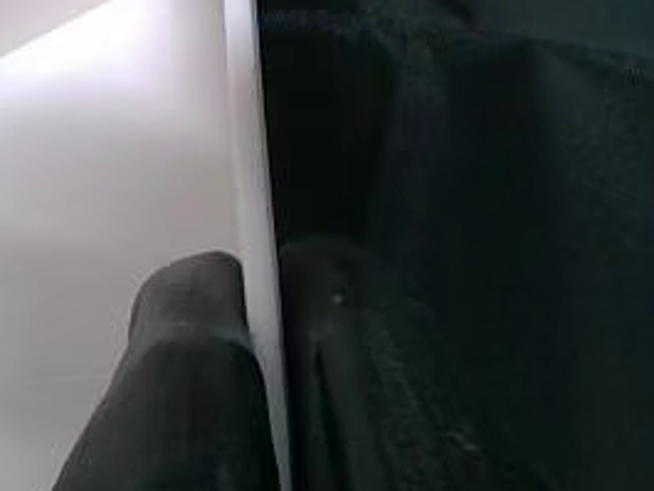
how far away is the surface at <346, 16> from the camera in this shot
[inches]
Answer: approximately 5.5 in
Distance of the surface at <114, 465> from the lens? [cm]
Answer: approximately 6.4 cm
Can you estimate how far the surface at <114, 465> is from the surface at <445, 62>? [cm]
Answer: approximately 8.5 cm
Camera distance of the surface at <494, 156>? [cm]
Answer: approximately 12.8 cm
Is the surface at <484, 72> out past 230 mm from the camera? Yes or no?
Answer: no
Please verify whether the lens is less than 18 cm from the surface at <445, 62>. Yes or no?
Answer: yes
